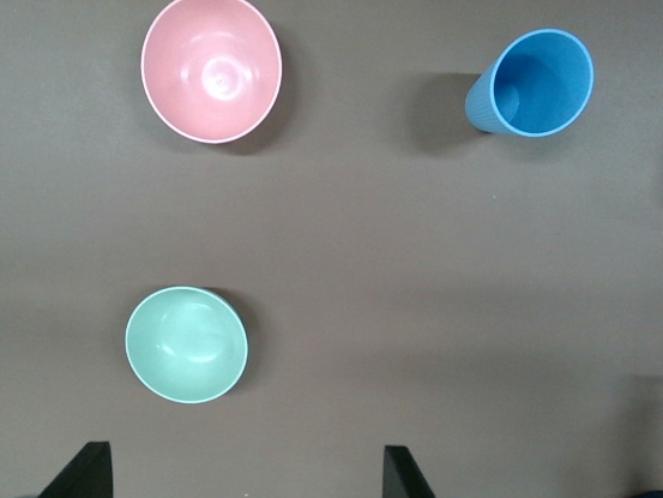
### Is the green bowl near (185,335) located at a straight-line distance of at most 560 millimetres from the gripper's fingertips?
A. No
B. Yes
B

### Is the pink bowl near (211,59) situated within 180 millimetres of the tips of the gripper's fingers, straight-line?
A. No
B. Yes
A

